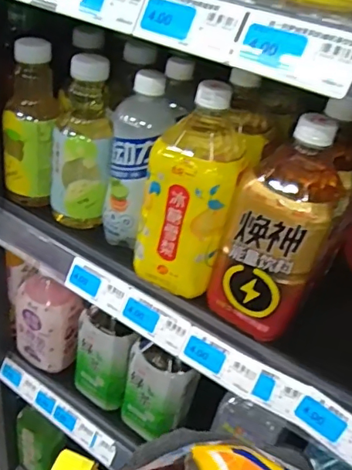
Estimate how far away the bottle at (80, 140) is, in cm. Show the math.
Edges: (87, 52), (79, 229)
Physical size ≈ 20.5 cm
Size in the image = √((87 - 79)² + (229 - 52)²) = 177 px
Focal length ≈ 480 px
Depth = focal length · physical size / size in the image = 480 · 20.5 / 177 = 55.6 cm
